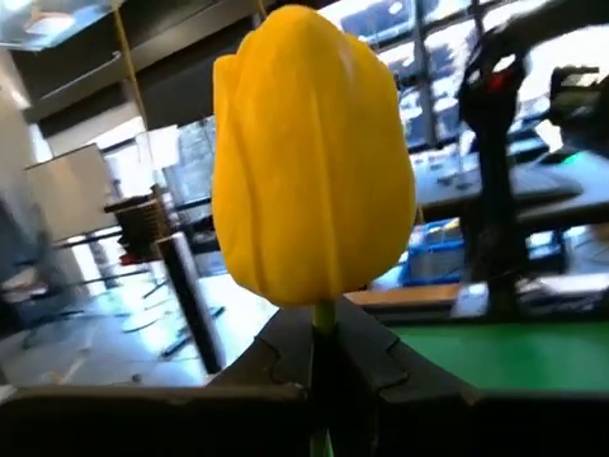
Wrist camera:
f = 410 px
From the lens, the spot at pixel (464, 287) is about 0.89 m away.
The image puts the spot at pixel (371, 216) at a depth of 0.08 m.
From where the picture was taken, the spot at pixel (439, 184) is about 1.29 m away.
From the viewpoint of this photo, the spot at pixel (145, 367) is 2.95 m away.
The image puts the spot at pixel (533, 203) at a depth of 1.13 m.
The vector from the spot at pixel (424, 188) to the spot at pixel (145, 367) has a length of 2.54 m.
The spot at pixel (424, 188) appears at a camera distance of 1.29 m.
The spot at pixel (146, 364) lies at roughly 2.99 m from the camera.
